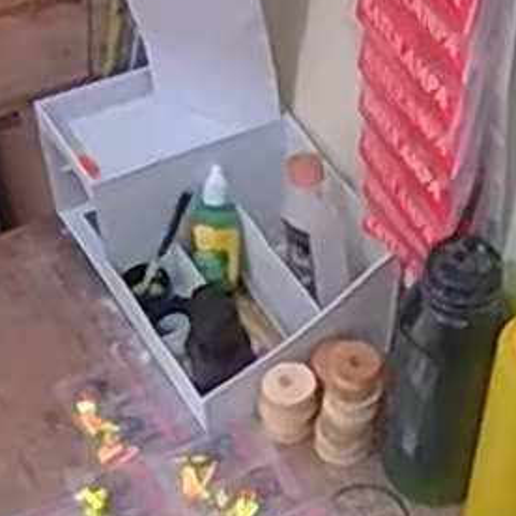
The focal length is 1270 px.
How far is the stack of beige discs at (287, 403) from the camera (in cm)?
78.3
